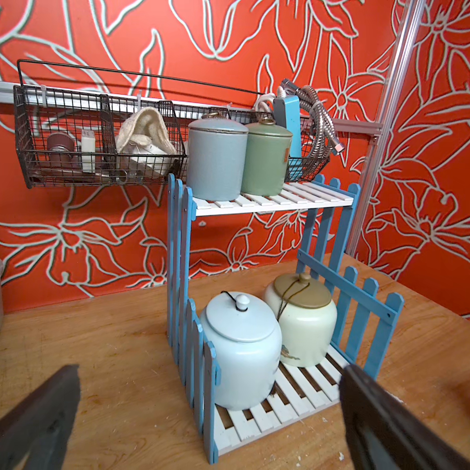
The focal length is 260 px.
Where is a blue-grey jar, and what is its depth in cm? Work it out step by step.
Pixel: (216, 152)
Edges: (188, 156), (245, 158)
Span in the image = sqrt((245 - 188)**2 + (158 - 156)**2) = 57 px
Actual span ~ 7.2 cm
Distance from the camera = focal length * actual span / span in the image = 260 * 7.2 / 57 = 32.8 cm
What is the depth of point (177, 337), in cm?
43.1
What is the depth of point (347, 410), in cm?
8.2
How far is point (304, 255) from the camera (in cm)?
53.8
